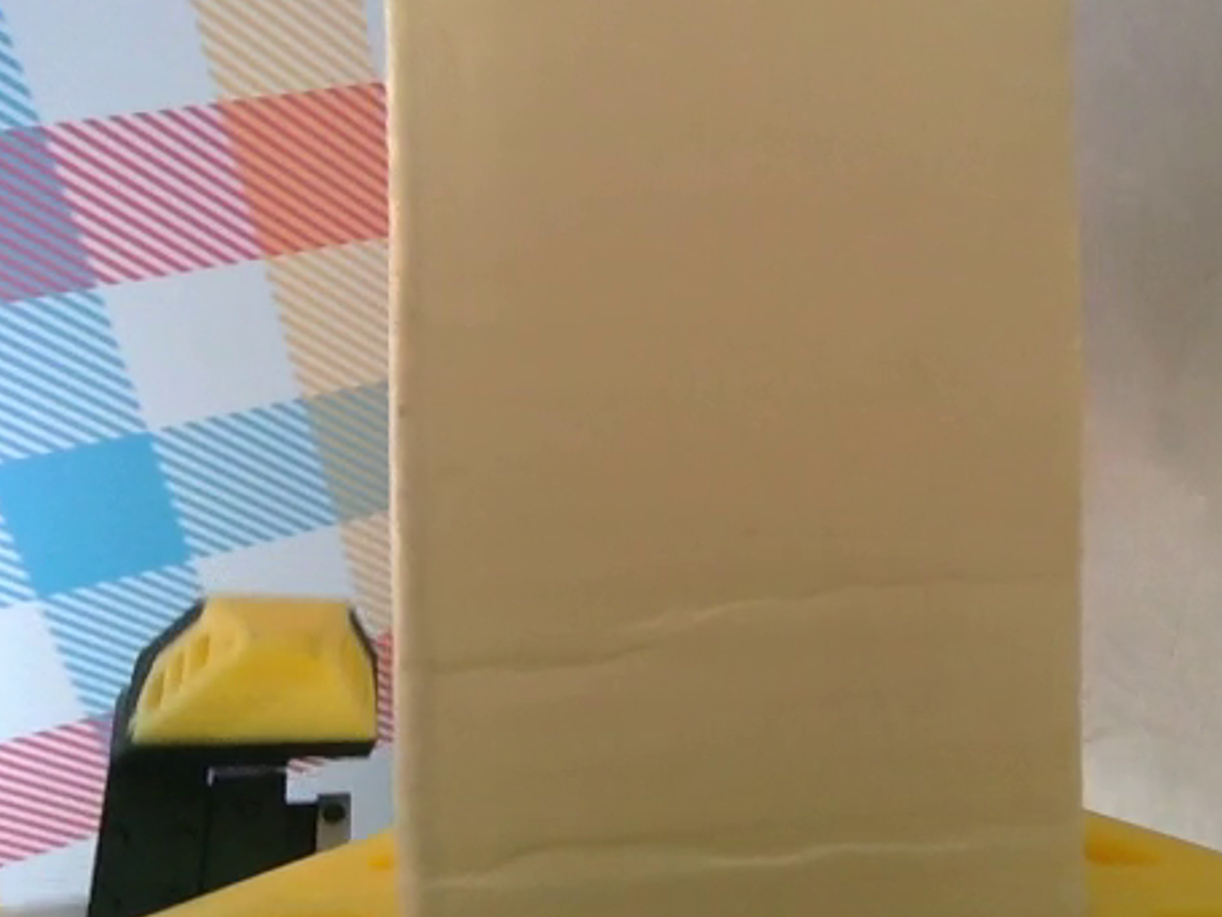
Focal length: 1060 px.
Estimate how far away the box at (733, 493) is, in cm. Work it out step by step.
Real size ~ 3.8 cm
Endpoints: (395, 500), (1078, 487)
Size in the image = sqrt((1078 - 395)**2 + (500 - 487)**2) = 683 px
Distance from the camera = focal length * real size / size in the image = 1060 * 3.8 / 683 = 5.9 cm
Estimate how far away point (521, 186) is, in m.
0.057
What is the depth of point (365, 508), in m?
0.680
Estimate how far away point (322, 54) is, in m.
0.588
